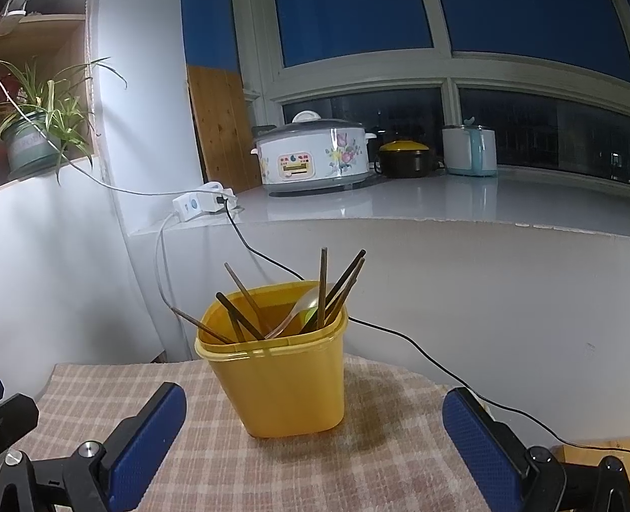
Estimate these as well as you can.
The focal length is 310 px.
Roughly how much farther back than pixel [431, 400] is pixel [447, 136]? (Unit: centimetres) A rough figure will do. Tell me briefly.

51 cm more distance.

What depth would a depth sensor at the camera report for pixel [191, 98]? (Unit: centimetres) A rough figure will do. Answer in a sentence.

I'd say 77 cm.

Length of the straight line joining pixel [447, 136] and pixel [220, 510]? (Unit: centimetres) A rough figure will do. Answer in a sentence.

The distance is about 99 cm.

